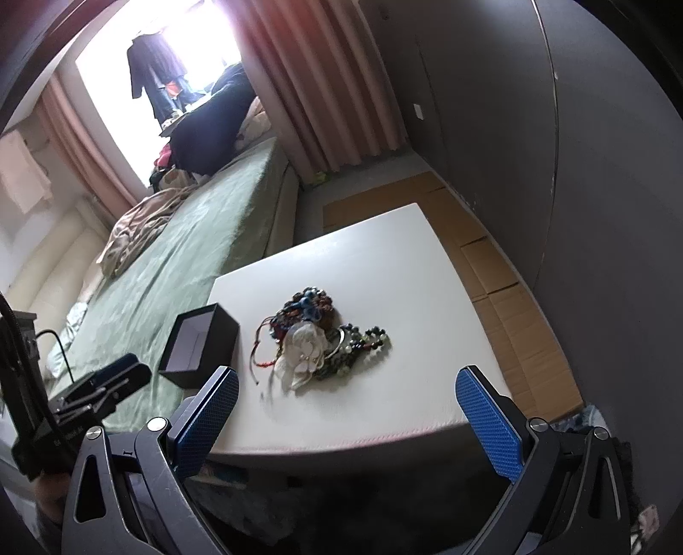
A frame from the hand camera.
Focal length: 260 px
<question>How far into the scene is the spot at <227, 227>, counting from the camera?</question>
<answer>713 mm</answer>
<question>distance from the spot at <509, 287> to the spot at <203, 152>?</question>
<answer>1805 mm</answer>
<question>When you look at this photo, can you tell me which of the two, the spot at <176, 188> or the spot at <347, 308>, is positioned farther away from the camera that took it?</question>
<answer>The spot at <176, 188></answer>
<question>What's farther from the viewpoint: the spot at <509, 287> or the spot at <402, 141>?</question>
<answer>The spot at <402, 141></answer>
<question>At what distance from the camera does the spot at <461, 101> appear?</question>
<answer>650 mm</answer>
<question>Say the depth of the spot at <203, 152>.</question>
<answer>1342 mm</answer>
<question>Measure the spot at <227, 227> to the spot at <402, 141>, straight line.</question>
<answer>1391 mm</answer>
